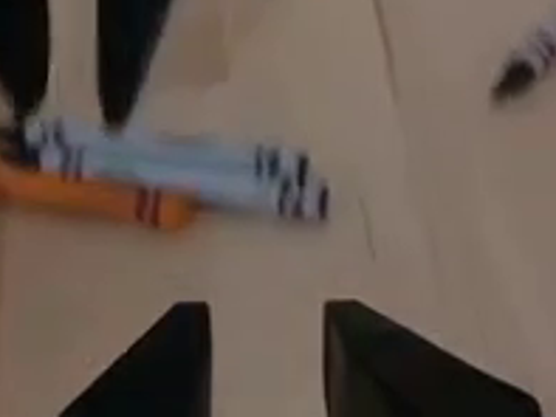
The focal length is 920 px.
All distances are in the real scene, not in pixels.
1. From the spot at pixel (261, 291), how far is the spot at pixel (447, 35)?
Best guess: 98 millimetres.
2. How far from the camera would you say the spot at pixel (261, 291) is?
Roughly 231 millimetres.
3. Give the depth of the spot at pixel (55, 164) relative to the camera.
That's 248 millimetres.
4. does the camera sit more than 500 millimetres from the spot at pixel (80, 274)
No.
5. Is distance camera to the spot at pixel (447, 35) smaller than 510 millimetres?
Yes.
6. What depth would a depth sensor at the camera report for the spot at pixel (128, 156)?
The camera is 249 millimetres from the spot at pixel (128, 156).
